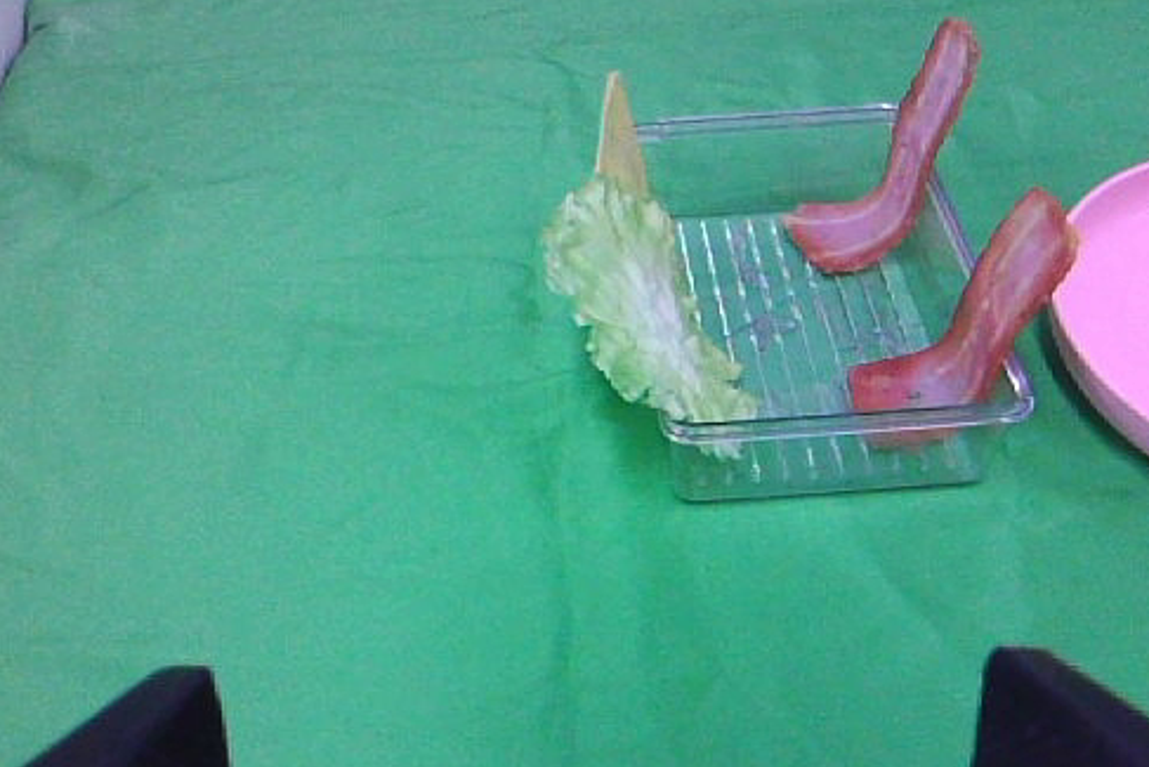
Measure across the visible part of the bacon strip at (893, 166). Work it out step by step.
Real size ~ 10.9 cm
Opposite edges: (816, 262), (979, 60)
Size in the image = sqrt((979 - 816)**2 + (262 - 60)**2) = 260 px
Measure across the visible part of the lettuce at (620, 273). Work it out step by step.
Real size ~ 9.9 cm
Opposite edges: (581, 190), (689, 421)
Size in the image = sqrt((689 - 581)**2 + (421 - 190)**2) = 255 px
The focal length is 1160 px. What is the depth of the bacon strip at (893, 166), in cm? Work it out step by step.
Distance from the camera = focal length * real size / size in the image = 1160 * 10.9 / 260 = 48.6 cm
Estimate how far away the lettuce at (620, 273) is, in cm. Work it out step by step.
Distance from the camera = focal length * real size / size in the image = 1160 * 9.9 / 255 = 45.0 cm
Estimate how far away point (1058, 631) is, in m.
0.409
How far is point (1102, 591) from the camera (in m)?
0.420
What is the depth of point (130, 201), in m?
0.579
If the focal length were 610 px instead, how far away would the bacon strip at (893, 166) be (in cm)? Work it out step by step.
Distance from the camera = focal length * real size / size in the image = 610 * 10.9 / 260 = 25.6 cm
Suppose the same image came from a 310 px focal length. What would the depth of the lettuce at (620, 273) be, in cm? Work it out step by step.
Distance from the camera = focal length * real size / size in the image = 310 * 9.9 / 255 = 12.0 cm
